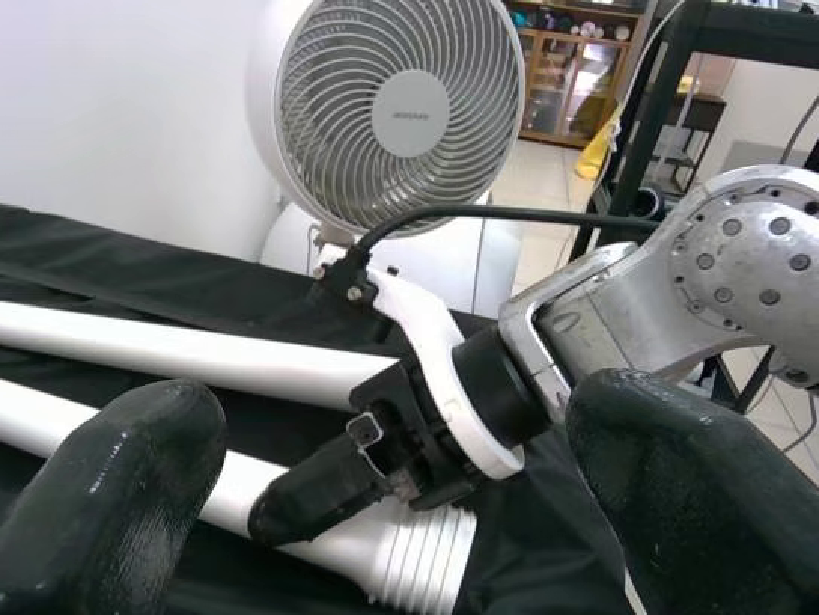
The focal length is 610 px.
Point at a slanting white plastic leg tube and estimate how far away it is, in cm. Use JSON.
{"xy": [298, 373], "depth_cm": 32.2}
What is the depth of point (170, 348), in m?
0.35
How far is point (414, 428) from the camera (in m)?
0.23
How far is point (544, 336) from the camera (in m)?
0.22
